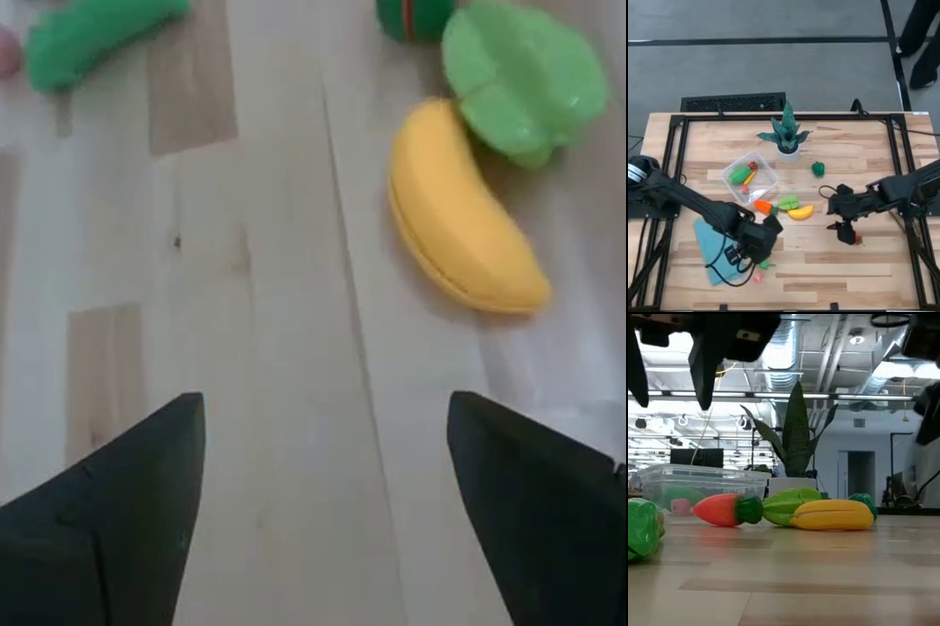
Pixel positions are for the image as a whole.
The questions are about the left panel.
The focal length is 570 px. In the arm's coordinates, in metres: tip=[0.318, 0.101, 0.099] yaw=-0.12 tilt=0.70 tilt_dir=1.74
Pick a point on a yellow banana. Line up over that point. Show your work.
Yellow banana: at (464, 209)
Where the gripper would land: (374, 455)
Gap right in the image ≈ 0.038 m
Gap up in the image ≈ 0.083 m
Image right, in the arm's axes = (cos(yaw), sin(yaw)) = (cos(-0.12), sin(-0.12)) = (0.993, -0.120)
Image up, in the arm's axes = (-sin(yaw), cos(yaw)) = (0.120, 0.993)
Move = gap right · image right + gap up · image up = 0.038 · (0.993, -0.120) + 0.083 · (0.120, 0.993) = (0.048, 0.078) m
Goal = tip + move = (0.318, 0.101) + (0.048, 0.078) = (0.366, 0.179) m
Distance to move = √(0.048² + 0.078²) = 0.092 m
Lined up already (within 0.02 m)? 0.092 ≥ 0.02, so no
